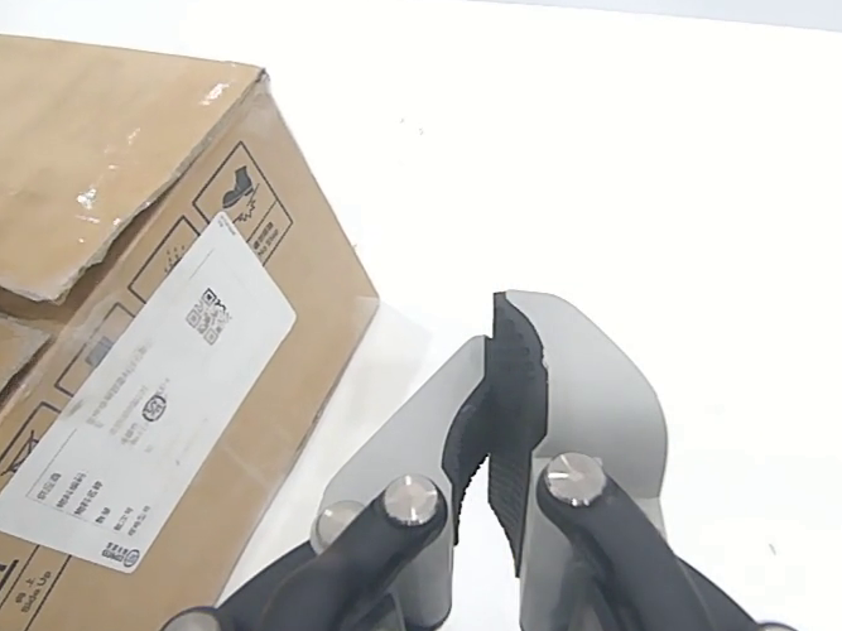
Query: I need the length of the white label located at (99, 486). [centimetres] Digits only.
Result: 12.4
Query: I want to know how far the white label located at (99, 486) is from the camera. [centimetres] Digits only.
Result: 20.7
